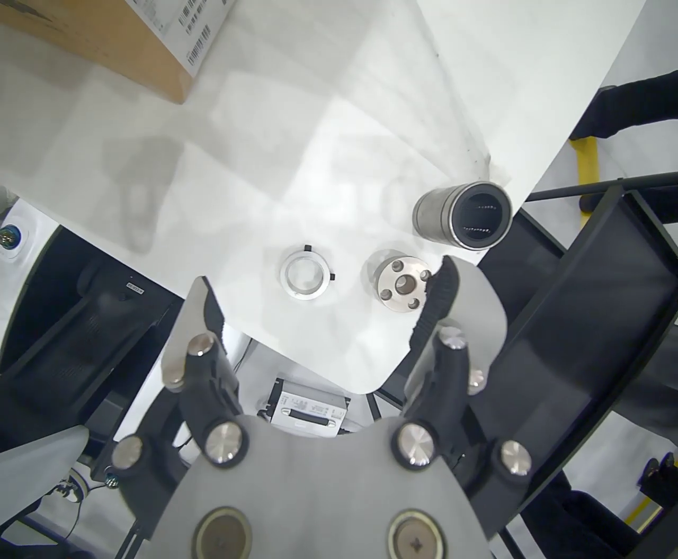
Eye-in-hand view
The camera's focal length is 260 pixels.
Query: Distance of the small flanged disc seen at [403, 284] from the lens? Report lengths in centimeters. Tell me briefly.
Result: It's about 24.7 centimetres away.
Query: does the spot at pixel [139, 217] sit further than 37 centimetres away from the lens
Yes or no?
Result: no
Query: Give the depth of the spot at pixel [119, 387] relative to the camera. Report lengths in centimeters. Tell me briefly.
Result: Its depth is about 61.3 centimetres.
Query: Is distance camera to the spot at pixel [587, 142] smaller than 200 centimetres? Yes or no?
Result: yes
Query: How far from the small flanged disc seen at [403, 284] is the spot at pixel [504, 53]? Report lengths in centimeters. Tell me briefly.
Result: 24.4 centimetres
